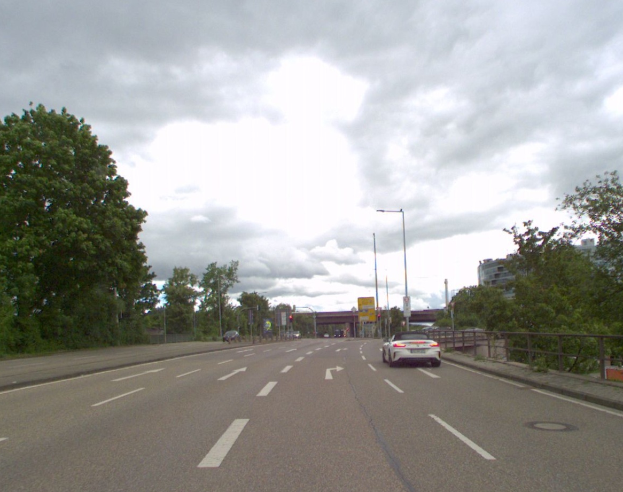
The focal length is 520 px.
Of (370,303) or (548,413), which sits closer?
(548,413)

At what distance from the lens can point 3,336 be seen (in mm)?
29821

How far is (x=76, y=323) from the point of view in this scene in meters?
39.2

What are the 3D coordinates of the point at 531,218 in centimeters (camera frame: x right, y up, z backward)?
(907, 104, -2139)

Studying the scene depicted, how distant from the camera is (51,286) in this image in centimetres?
3702

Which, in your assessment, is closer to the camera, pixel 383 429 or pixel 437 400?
pixel 383 429

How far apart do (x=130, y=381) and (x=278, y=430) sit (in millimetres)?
8867

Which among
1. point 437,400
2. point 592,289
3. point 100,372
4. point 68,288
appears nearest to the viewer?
point 437,400

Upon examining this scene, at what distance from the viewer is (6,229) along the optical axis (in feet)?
117

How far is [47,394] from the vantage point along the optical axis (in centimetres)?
1204

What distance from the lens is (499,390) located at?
1139 centimetres

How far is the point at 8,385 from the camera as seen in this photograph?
1330 centimetres

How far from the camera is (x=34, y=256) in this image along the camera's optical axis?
3119 centimetres

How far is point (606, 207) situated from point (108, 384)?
13260 mm

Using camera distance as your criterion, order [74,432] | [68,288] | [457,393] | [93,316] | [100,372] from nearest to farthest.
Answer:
[74,432]
[457,393]
[100,372]
[68,288]
[93,316]

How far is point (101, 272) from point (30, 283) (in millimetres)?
4403

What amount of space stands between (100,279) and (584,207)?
3739cm

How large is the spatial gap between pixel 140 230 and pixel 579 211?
30330 mm

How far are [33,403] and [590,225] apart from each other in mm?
13210

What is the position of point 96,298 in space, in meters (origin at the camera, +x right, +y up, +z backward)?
(-17.67, -4.44, -43.14)

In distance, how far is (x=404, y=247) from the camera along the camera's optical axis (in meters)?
44.0

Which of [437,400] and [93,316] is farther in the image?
[93,316]

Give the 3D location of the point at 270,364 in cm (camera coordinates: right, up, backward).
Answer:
(-169, -483, -2091)
